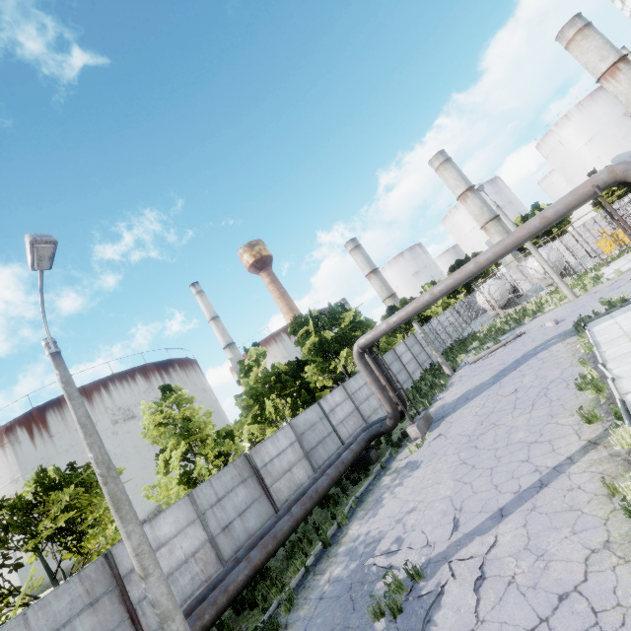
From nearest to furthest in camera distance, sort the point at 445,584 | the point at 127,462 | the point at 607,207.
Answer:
the point at 445,584
the point at 607,207
the point at 127,462

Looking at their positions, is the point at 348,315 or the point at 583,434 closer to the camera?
the point at 583,434

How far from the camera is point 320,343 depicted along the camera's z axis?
2347 cm

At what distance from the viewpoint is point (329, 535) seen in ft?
35.5

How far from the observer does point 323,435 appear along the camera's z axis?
18000mm

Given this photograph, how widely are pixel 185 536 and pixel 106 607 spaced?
265 centimetres

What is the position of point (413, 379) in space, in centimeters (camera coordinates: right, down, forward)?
(868, 562, 2791)

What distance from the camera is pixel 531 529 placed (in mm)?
6137

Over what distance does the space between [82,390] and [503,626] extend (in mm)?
80831

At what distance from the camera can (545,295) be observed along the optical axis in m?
29.1

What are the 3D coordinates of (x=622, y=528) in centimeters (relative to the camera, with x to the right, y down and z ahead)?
(496, 345, 510)

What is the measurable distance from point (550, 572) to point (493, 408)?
27.3 feet

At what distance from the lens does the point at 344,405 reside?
20.4 meters

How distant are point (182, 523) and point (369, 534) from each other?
6.86 metres

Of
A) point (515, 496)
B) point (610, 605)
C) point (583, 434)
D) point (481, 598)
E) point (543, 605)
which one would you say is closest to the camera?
point (610, 605)

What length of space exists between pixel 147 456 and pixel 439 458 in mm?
71423

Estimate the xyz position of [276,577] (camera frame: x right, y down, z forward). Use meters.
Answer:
(-1.19, 8.00, 9.64)

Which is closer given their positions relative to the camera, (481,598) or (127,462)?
(481,598)

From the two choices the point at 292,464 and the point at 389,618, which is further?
the point at 292,464

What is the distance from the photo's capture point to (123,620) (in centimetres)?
930

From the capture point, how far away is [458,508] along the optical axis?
8.11m

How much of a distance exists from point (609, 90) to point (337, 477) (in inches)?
4044

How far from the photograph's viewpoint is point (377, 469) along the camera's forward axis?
45.8ft
